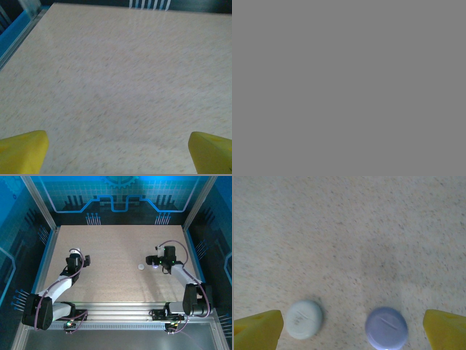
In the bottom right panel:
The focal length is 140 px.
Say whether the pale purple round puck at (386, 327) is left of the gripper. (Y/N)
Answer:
N
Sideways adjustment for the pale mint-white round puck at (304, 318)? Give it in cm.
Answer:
That's 6.2 centimetres left.
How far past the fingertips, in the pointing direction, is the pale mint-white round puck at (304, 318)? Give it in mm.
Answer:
Roughly 65 millimetres.
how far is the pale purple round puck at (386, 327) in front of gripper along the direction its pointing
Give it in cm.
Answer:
Around 4.4 centimetres forward.
